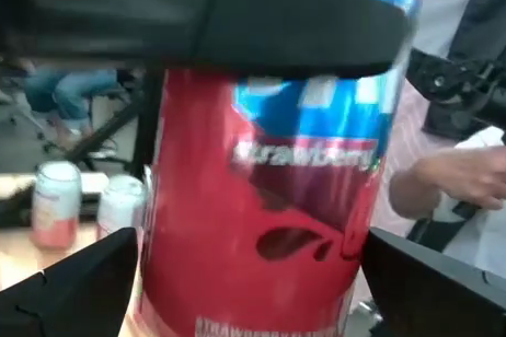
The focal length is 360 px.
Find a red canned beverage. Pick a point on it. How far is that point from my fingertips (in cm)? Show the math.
Where the fingertips would meet: pixel (248, 243), depth ≈ 11.0 cm
Red canned beverage: pixel (267, 166), depth ≈ 8.1 cm
Forward = object depth - fingertip depth = 8.1 - 11.0 = -2.9 cm
Right of the fingertips ≈ 0.2 cm
Down from the fingertips ≈ -2.2 cm
Total distance = √(forward² + right² + down²) = √((-2.9)² + 0.2² + (-2.2)²) = 3.6 cm
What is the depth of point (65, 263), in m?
0.079
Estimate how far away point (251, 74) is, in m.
0.082
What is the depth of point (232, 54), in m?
0.082
